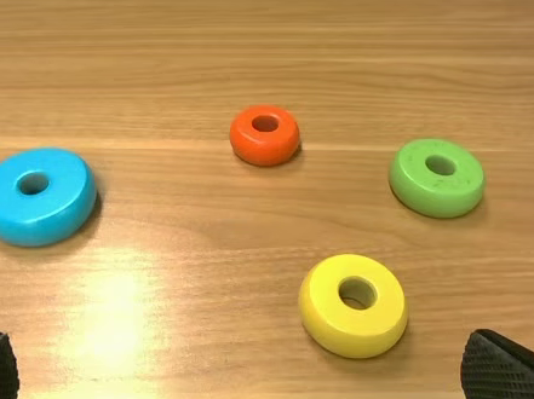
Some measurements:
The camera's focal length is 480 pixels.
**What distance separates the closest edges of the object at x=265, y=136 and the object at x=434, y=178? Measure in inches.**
2 inches

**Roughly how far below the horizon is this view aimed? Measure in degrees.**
47°

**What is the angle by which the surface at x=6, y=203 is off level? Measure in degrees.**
4°

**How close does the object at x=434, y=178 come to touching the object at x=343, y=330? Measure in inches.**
2 inches

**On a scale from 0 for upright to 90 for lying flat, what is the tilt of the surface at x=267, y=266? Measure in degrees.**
90°

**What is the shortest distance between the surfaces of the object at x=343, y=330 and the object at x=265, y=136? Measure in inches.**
3 inches

